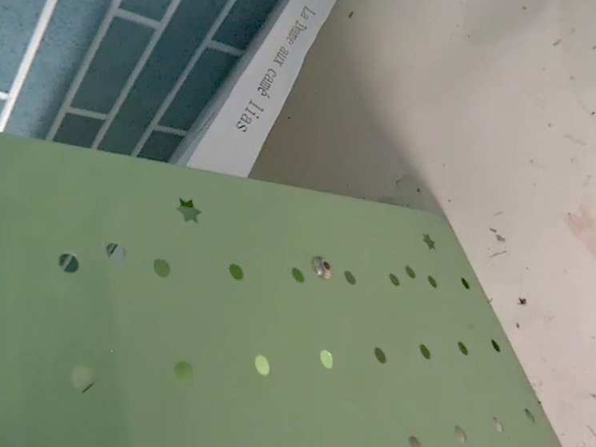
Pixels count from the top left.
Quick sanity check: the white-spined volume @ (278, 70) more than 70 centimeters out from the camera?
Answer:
No.
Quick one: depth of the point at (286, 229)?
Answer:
22.5 centimeters.
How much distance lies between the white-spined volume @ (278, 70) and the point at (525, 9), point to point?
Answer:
13.5 centimeters.
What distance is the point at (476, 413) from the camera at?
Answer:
24.8 centimeters.
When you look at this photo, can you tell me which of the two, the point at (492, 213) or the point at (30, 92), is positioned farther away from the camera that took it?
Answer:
The point at (30, 92).
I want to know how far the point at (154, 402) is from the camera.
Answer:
14.5 centimeters.
